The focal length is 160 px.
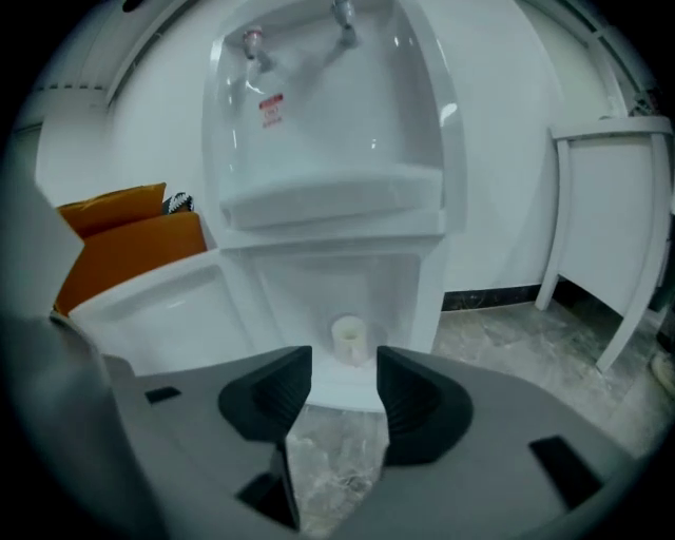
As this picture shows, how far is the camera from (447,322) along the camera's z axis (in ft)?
1.728

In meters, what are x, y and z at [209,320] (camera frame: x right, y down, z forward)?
(-0.206, 0.080, 0.201)

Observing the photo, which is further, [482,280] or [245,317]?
[482,280]

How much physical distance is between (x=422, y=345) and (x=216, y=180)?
392 mm

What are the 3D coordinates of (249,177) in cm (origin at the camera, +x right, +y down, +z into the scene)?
(-11.6, -11.5, 17.0)

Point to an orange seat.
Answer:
[127,249]

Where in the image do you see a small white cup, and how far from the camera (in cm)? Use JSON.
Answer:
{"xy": [349, 340], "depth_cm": 32.8}

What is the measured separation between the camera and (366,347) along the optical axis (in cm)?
34.0

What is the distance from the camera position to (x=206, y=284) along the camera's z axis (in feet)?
0.626

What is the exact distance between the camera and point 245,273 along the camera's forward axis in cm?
22.1

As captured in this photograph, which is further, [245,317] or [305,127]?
[245,317]

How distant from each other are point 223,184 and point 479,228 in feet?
2.259

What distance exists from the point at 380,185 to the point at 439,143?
3.18 inches

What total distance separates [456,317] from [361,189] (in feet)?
2.160

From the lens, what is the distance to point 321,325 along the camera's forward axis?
0.379 m

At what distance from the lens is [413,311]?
217mm

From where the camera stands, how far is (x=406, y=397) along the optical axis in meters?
0.066

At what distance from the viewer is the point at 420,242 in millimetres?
171

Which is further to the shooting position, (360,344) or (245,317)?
(360,344)
